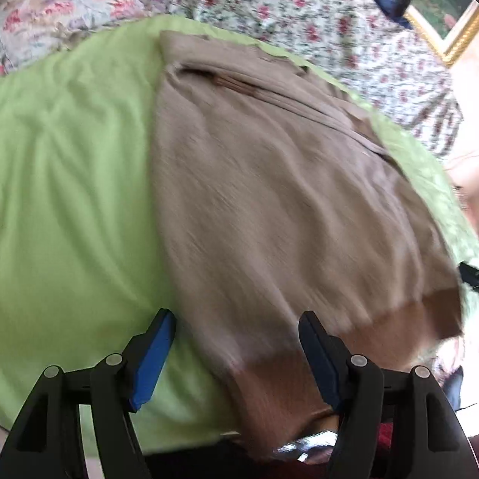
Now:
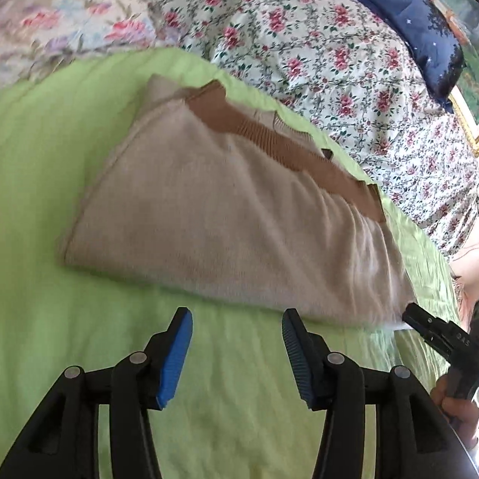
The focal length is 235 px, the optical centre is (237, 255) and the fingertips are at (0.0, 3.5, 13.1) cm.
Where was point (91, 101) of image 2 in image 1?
[119, 57]
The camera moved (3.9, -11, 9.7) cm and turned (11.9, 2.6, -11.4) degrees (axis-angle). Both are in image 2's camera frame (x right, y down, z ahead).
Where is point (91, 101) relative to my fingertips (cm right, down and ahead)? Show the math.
Same point in image 1: (119, 57)
Lens distortion: too large to triangulate
Estimated depth ≈ 18.3 cm
Right of the camera ≈ -16.4 cm
Down from the camera ≈ -17.3 cm
Offset = (right, down, depth) − fingertips = (-16.4, -17.3, 18.3) − (0.0, 3.5, 13.1) = (-16.4, -20.8, 5.2) cm
If I closed now, would that point be between the fingertips? no
